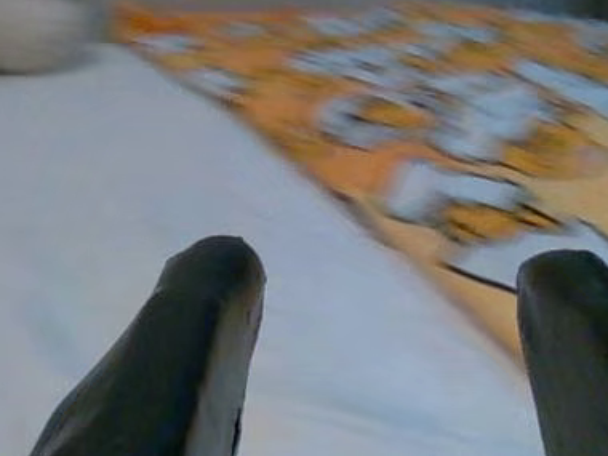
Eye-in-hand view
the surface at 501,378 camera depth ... 14.6 in
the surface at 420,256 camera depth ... 18.9 in
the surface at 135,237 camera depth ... 21.9 in
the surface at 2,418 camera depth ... 14.8 in
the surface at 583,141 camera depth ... 25.2 in
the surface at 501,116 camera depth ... 28.9 in
